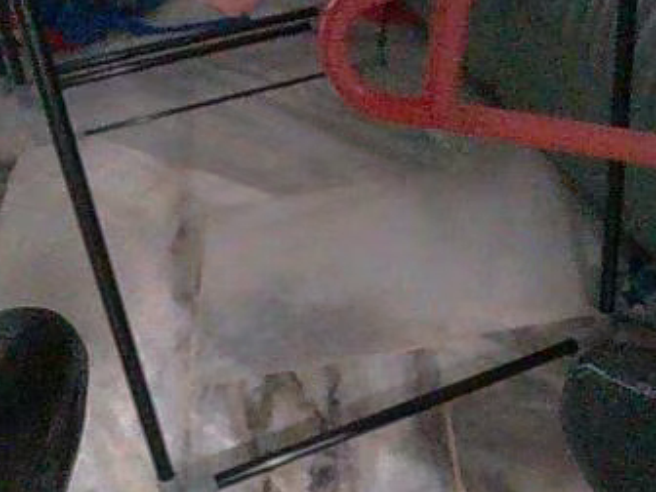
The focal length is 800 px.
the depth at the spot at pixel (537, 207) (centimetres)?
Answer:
Roughly 115.1 centimetres
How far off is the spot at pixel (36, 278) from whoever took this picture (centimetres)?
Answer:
Roughly 100.1 centimetres
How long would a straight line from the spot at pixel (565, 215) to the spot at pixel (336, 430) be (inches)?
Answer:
Roughly 19.5 inches
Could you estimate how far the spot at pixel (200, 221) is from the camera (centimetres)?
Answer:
Roughly 108.3 centimetres
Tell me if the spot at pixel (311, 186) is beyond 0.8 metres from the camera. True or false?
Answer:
True
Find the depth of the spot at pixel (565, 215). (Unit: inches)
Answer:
Roughly 45.0 inches
